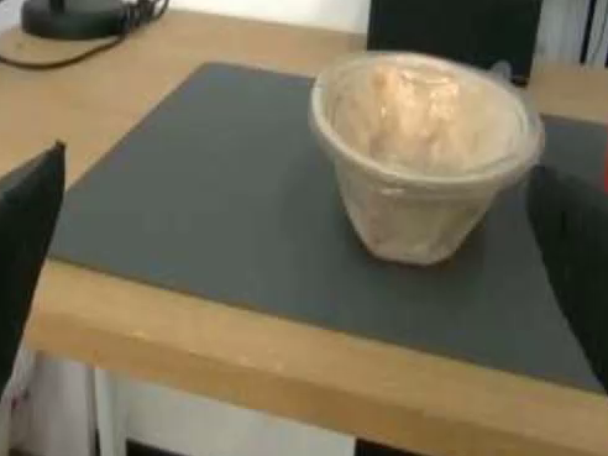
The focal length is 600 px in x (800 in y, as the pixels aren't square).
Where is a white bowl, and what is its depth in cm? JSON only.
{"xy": [423, 136], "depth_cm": 47.3}
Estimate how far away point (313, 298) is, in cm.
35.2
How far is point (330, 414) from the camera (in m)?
0.302
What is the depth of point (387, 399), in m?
0.292
